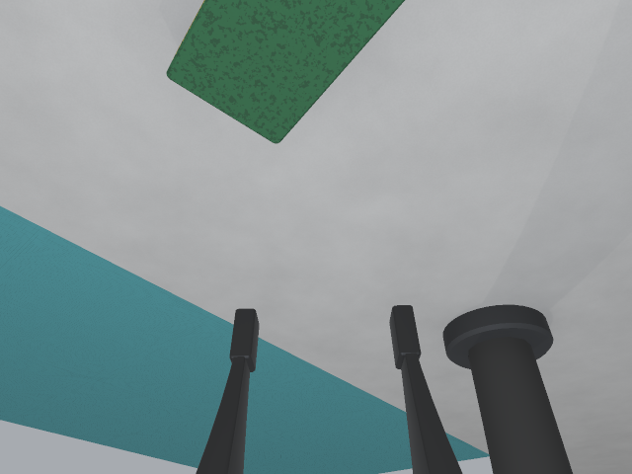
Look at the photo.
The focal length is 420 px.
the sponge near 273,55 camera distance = 17.3 centimeters
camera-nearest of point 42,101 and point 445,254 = point 42,101
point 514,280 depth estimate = 32.8 centimeters
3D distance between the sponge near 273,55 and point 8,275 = 227.6 centimeters
